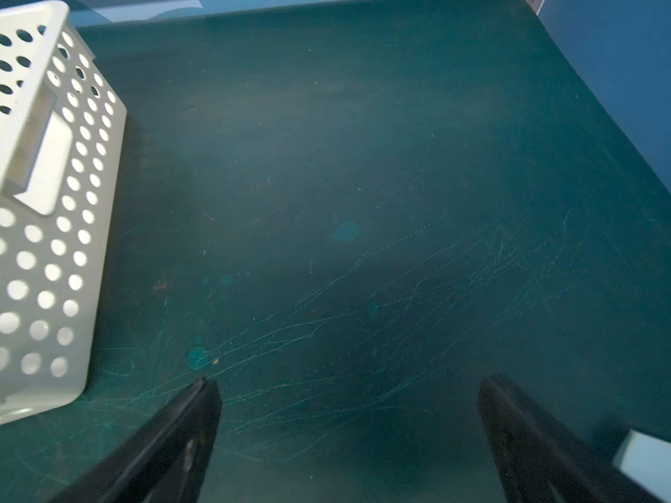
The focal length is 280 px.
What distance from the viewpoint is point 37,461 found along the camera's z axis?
15.9cm

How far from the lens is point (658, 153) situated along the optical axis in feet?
0.700

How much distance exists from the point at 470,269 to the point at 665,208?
163 millimetres

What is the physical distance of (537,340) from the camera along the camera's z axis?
172 millimetres

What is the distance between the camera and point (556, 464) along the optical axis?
0.067 metres

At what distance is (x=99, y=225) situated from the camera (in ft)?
0.653

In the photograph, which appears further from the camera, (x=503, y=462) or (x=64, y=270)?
(x=64, y=270)

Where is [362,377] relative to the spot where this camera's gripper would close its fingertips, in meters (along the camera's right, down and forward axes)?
(0.013, 0.021, 0.071)

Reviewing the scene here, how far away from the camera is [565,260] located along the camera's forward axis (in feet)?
0.635

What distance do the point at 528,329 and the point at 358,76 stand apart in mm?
257

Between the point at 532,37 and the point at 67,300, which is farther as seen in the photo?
the point at 532,37

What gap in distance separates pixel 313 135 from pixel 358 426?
8.29 inches

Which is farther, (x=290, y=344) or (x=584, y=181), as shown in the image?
(x=584, y=181)

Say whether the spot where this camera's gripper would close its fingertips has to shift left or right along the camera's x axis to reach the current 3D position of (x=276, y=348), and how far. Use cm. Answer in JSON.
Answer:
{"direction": "left", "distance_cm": 3.9}

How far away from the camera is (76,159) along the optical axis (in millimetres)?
187

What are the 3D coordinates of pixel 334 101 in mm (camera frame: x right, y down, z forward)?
(-1, -136, 268)

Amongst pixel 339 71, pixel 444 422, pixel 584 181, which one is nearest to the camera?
pixel 444 422

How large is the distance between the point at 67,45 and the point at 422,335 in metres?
0.306

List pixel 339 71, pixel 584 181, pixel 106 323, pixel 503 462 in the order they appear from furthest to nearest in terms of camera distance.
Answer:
pixel 339 71
pixel 584 181
pixel 106 323
pixel 503 462

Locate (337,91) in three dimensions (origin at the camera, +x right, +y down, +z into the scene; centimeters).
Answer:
(0.2, -14.8, 27.4)

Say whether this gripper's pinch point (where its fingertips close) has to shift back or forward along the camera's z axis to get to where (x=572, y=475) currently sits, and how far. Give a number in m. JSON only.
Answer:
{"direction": "back", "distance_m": 0.034}

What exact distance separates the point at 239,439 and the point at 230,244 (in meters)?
0.114

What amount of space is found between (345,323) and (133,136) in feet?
0.812

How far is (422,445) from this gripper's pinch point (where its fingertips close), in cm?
8.6

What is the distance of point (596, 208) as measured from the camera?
210 millimetres

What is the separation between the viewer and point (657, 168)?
21.4cm

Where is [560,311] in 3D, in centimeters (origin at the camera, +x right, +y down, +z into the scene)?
(14.5, 3.6, 17.9)
